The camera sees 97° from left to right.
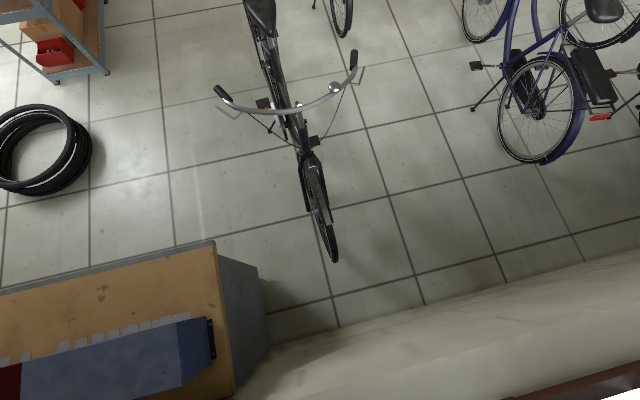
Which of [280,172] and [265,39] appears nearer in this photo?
[265,39]

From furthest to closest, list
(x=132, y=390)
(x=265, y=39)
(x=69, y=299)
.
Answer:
(x=265, y=39)
(x=69, y=299)
(x=132, y=390)

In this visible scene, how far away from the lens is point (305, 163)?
1.345 metres

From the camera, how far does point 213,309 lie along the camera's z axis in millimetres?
1067

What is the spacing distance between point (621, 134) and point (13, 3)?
14.965 ft

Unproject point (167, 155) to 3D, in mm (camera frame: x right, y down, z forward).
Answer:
(-1210, -353, 2248)

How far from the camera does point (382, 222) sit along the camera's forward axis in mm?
2086

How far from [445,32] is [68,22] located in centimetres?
321.7

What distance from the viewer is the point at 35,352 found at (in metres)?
1.024

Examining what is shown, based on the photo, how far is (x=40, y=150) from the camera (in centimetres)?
226.1

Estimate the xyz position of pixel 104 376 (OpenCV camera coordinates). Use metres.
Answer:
(-0.608, 0.498, 0.799)

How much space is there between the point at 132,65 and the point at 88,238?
153.9 cm

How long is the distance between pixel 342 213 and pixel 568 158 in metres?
1.852

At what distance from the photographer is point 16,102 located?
2.395 metres

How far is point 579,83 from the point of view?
1529mm

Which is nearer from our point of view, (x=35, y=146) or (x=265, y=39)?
(x=265, y=39)

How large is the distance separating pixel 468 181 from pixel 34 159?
11.166ft

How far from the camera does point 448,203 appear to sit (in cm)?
213.0

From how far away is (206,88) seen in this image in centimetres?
243.7

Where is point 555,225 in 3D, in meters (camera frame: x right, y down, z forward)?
(1.728, 0.187, 2.080)

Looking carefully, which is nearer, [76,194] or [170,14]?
[76,194]

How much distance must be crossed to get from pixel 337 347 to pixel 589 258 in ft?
6.465

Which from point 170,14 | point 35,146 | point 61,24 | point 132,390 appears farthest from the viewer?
point 170,14
